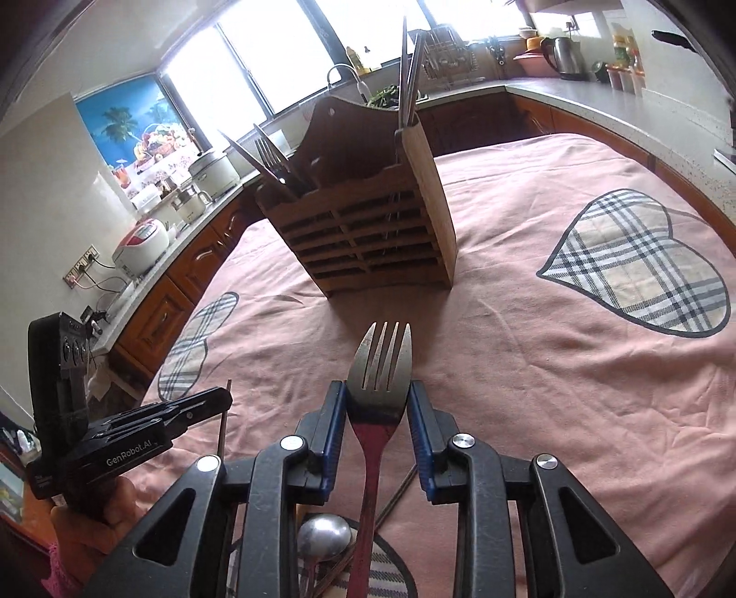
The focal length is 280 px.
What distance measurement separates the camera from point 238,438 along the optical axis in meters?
0.217

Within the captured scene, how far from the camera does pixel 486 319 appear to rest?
0.665 feet

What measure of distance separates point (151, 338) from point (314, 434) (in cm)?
111.6

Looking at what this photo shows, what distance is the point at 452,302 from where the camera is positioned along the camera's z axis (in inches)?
9.04

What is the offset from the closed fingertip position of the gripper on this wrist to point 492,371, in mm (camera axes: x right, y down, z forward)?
(77, 1, 43)

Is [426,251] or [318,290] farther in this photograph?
[318,290]

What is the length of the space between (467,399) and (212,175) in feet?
5.905

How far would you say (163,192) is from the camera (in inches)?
53.99

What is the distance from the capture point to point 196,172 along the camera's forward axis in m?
1.311

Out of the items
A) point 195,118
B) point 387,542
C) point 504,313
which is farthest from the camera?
point 195,118

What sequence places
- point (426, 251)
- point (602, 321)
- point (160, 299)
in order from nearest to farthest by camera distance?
point (602, 321), point (426, 251), point (160, 299)

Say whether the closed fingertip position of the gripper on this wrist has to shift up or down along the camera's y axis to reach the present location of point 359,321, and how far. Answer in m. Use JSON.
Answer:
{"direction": "up", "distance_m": 0.031}

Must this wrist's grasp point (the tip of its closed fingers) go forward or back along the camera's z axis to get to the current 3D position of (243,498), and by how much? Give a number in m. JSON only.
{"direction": "back", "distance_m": 0.069}

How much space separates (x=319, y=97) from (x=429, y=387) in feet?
6.203

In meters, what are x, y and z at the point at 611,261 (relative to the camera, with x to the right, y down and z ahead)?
(0.203, -0.047, 0.176)

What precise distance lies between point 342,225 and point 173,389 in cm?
32.3

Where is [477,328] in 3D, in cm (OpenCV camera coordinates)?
(7.7, 0.9, 20.2)

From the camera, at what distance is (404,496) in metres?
0.140

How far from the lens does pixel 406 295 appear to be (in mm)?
257

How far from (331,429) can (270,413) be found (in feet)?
0.541

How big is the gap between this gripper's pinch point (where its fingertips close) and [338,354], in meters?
0.117

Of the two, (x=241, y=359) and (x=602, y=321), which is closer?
(x=602, y=321)

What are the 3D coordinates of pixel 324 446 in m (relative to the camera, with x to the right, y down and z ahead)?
(-0.015, 0.039, 0.078)

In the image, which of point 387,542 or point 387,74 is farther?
point 387,74

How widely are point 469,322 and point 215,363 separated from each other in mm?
291

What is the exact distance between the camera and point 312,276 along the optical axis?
29.1 cm

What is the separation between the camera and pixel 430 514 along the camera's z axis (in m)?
0.126
